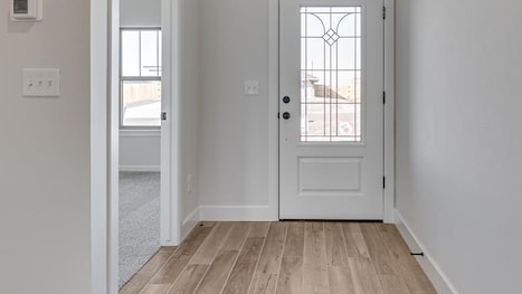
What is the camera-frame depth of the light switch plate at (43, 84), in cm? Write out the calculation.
Opposite edges: (22, 83), (59, 83)
True size across the view ≈ 16.9 cm
Size in the image = 59 - 22 = 37 px
Focal length ≈ 390 px
Depth = focal length * true size / size in the image = 390 * 16.9 / 37 = 178.1 cm
